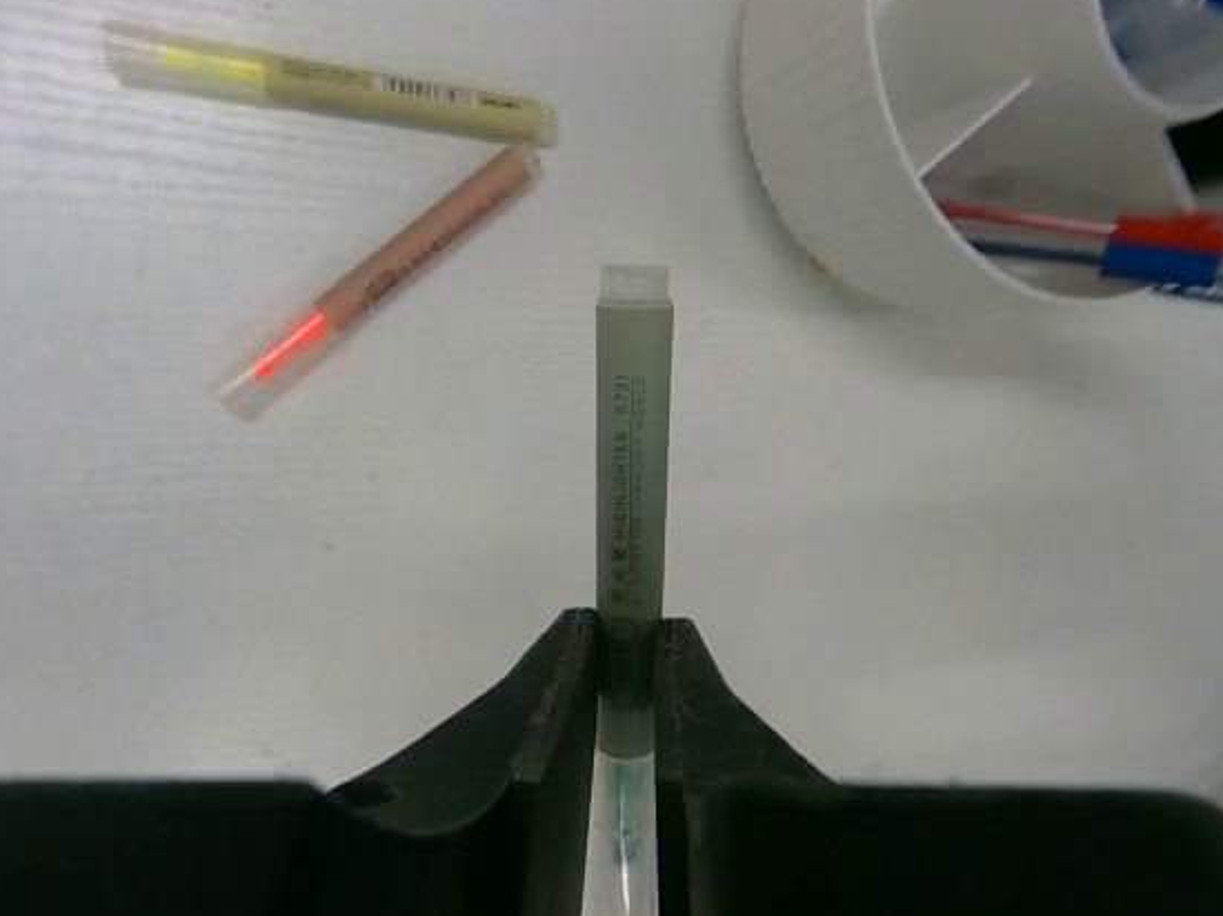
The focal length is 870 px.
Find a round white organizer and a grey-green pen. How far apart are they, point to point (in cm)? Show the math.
Round white organizer: pixel (1057, 145), depth ≈ 23.6 cm
Grey-green pen: pixel (632, 312), depth ≈ 12.8 cm
Difference in the image plane ≈ 13.5 cm
Depth difference = 23.6 − 12.8 = 10.8 cm
Distance = √(difference in the image plane² + depth difference²) = √(13.5² + 10.8²) = 17.3 cm
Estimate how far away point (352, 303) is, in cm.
25.6
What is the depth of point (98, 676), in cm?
25.4
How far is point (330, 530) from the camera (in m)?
0.27
